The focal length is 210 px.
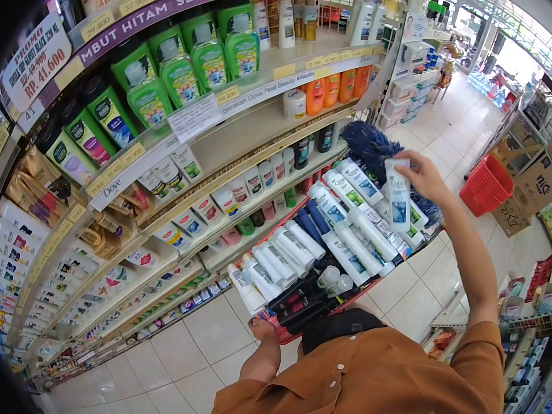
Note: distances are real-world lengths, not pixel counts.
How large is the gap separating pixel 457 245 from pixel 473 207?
1.600 metres

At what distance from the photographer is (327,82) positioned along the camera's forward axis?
20.94 inches

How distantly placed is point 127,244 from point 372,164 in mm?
733

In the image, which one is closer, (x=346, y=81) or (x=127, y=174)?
(x=127, y=174)

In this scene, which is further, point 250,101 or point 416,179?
point 250,101

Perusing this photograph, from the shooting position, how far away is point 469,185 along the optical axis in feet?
3.842

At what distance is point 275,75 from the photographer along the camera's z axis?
384 millimetres

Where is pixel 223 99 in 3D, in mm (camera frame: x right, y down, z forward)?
(-106, -208, 366)

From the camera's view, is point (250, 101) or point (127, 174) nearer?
point (127, 174)

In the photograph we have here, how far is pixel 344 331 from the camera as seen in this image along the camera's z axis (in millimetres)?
409

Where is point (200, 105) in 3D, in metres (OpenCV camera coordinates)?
(-0.142, -0.186, 0.345)

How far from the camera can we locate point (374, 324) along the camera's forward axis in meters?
0.443

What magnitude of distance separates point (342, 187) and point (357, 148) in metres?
0.143

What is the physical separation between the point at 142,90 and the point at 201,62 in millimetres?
126

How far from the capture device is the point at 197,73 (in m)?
0.320

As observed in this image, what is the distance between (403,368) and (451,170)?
2.018 meters

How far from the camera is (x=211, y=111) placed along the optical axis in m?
0.371

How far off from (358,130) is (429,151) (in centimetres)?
162.4

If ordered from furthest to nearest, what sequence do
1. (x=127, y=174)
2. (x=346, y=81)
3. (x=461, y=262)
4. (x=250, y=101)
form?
(x=346, y=81) > (x=250, y=101) > (x=127, y=174) > (x=461, y=262)

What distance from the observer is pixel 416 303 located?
1.067 metres

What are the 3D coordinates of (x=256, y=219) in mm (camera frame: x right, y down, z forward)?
(-83, 54, 920)

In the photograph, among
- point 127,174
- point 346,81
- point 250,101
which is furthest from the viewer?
point 346,81

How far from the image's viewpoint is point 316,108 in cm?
58.6
